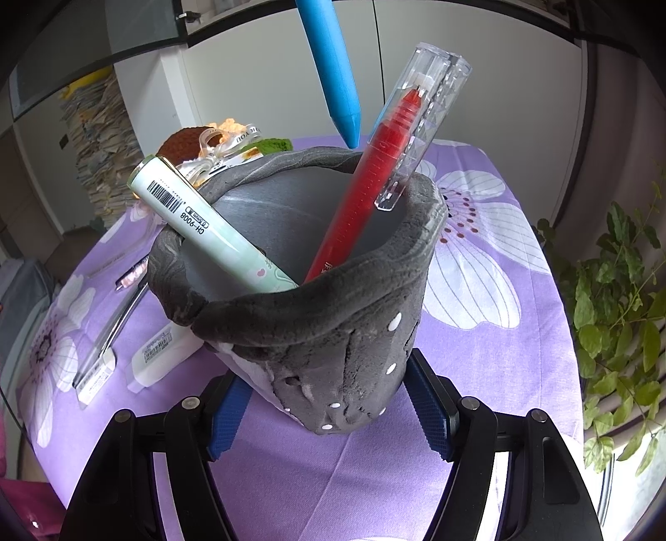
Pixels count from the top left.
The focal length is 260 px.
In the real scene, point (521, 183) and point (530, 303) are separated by 608 mm, point to point.
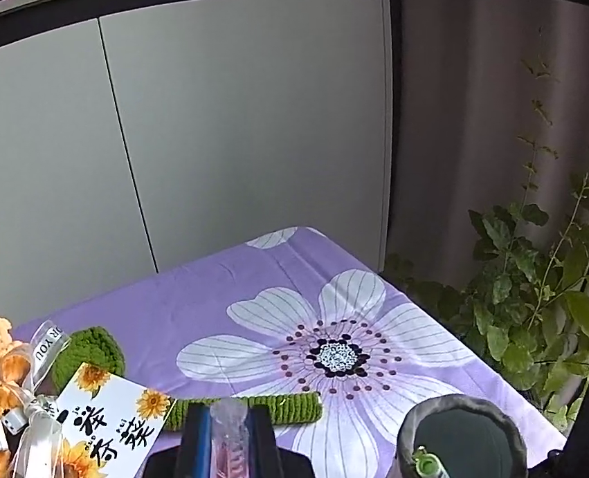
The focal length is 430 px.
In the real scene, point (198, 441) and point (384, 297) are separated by 355 mm, point to point.
